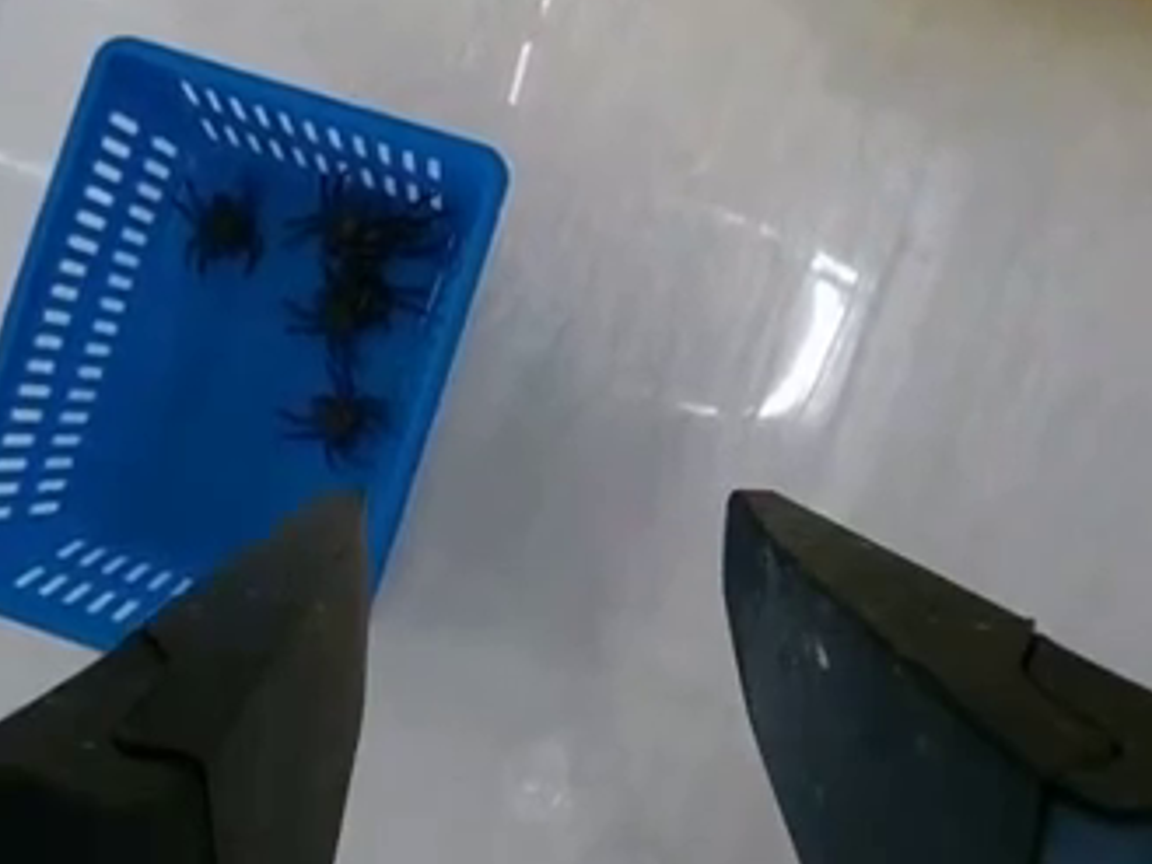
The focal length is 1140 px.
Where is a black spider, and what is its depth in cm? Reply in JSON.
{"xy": [372, 229], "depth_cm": 33.7}
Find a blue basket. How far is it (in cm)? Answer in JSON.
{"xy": [131, 466], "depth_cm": 34.3}
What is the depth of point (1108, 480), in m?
0.327
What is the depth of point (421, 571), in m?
0.341
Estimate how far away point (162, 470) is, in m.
0.343
